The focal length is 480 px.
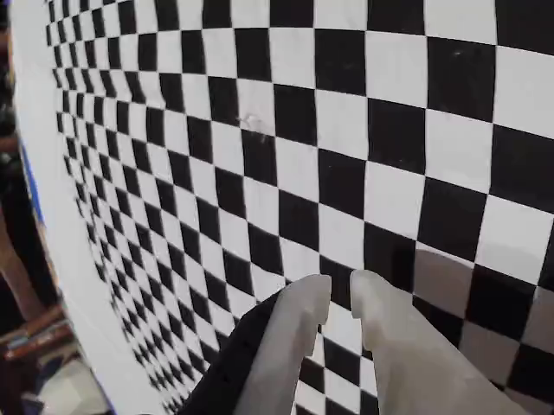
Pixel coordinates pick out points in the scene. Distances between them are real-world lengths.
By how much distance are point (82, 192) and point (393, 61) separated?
1.047 feet

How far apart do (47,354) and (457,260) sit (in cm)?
147.3

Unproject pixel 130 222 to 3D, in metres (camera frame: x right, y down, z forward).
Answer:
(-0.120, 0.012, 0.296)

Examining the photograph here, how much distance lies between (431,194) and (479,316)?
41 mm

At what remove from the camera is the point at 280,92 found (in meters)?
0.160

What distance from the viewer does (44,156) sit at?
0.425 meters

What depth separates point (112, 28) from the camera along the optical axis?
0.230 m

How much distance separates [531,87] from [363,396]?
0.470 feet

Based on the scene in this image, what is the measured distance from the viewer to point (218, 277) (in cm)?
23.2

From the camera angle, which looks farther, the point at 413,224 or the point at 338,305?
the point at 338,305

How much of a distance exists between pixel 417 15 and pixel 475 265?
0.237ft

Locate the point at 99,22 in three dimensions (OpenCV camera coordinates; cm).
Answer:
(-12.8, -10.9, 23.9)

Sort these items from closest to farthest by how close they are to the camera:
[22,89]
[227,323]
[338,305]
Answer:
[338,305] < [227,323] < [22,89]

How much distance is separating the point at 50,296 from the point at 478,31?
33.06 inches

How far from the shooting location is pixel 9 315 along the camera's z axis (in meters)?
0.957

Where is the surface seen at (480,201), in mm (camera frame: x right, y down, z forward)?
(46, -1, 122)

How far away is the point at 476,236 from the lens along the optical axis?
4.96 inches

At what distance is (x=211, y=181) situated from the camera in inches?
8.20

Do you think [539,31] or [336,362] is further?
[336,362]

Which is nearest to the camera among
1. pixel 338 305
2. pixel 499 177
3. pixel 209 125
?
pixel 499 177

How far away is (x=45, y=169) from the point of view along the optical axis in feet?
1.442

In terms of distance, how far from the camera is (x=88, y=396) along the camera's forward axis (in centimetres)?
116.2

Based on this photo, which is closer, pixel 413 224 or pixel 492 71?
pixel 492 71
